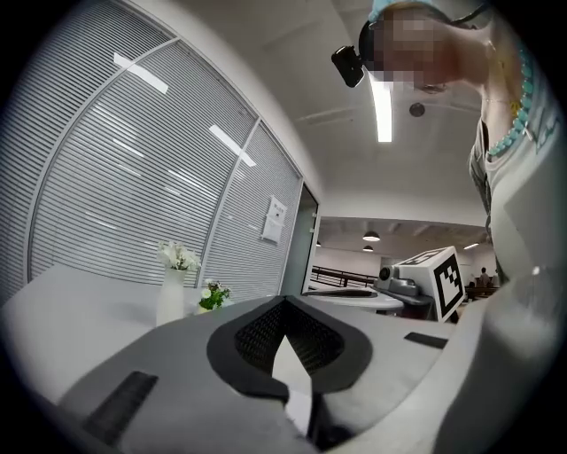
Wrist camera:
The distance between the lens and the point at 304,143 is 2.13m.
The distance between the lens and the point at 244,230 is 1.20m.
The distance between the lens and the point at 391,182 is 2.31m.
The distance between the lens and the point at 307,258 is 2.57m.
